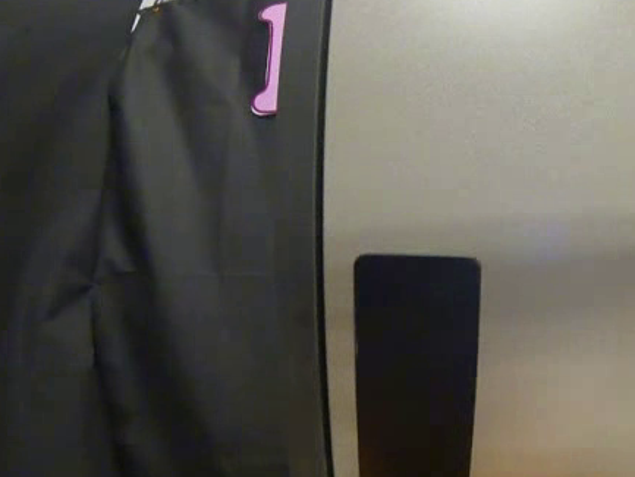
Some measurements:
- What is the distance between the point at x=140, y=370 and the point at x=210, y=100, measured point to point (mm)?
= 654
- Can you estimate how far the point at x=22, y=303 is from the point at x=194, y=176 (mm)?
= 440
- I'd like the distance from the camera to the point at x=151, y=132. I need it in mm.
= 1003
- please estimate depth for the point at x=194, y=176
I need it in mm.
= 966
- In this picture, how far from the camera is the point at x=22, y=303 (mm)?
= 760
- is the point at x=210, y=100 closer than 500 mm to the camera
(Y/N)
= N
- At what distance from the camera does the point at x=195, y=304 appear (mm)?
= 882
